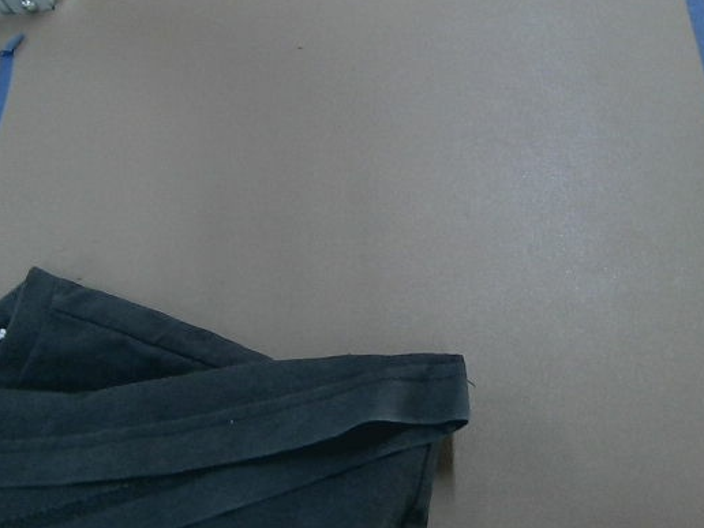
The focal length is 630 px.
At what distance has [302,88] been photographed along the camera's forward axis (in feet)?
1.163

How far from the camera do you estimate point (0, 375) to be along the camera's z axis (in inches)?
11.99

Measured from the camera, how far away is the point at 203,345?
0.961 feet

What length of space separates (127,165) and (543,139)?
222mm

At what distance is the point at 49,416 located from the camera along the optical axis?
28.9 cm

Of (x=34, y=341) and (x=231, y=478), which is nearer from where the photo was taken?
(x=231, y=478)

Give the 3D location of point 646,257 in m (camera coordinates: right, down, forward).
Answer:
(0.132, -0.003, 0.281)

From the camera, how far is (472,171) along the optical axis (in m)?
0.314

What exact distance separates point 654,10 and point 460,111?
11.9 centimetres

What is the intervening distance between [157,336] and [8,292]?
0.296ft

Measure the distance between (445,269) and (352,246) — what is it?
4.7cm

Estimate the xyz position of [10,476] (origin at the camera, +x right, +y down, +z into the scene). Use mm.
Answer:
(-151, 94, 280)

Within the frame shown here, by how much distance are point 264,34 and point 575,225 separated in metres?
0.211

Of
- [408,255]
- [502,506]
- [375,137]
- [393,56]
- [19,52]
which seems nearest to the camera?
[502,506]

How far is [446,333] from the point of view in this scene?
0.281m

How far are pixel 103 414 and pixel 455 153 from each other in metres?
0.208

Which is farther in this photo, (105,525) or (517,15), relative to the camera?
(517,15)

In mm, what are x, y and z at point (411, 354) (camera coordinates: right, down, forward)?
(26, 39, 272)

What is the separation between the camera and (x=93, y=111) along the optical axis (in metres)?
0.372

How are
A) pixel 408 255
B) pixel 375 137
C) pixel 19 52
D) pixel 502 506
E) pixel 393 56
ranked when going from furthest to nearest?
pixel 19 52 > pixel 393 56 > pixel 375 137 > pixel 408 255 > pixel 502 506

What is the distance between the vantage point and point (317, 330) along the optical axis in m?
0.292

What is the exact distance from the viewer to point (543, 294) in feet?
0.923

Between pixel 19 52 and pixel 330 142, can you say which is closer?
pixel 330 142
